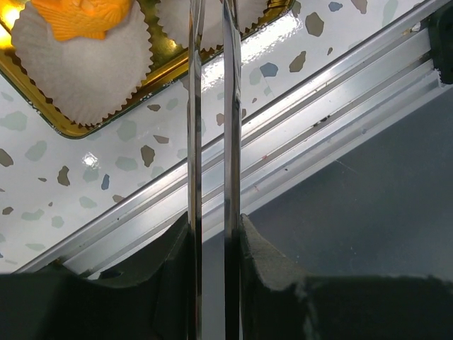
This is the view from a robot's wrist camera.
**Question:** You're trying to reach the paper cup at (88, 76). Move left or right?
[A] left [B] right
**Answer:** [A] left

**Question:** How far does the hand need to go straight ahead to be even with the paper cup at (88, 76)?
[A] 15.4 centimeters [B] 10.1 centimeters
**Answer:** [B] 10.1 centimeters

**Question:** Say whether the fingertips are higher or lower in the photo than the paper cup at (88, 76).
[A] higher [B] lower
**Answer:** [B] lower

